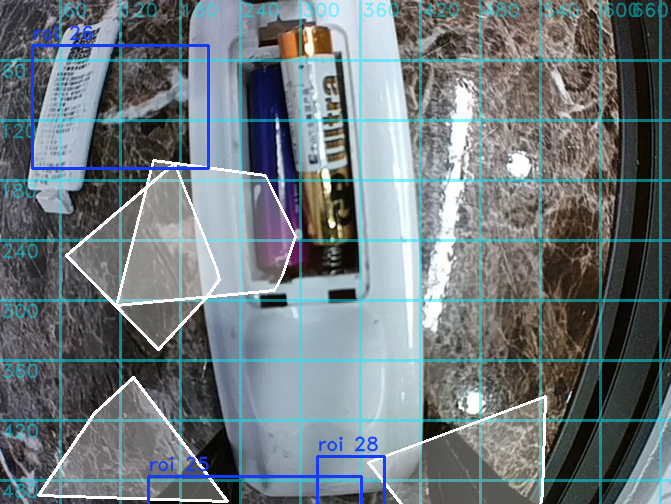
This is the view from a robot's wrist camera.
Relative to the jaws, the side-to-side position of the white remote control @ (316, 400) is 5mm left.
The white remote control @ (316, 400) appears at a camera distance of 72mm.
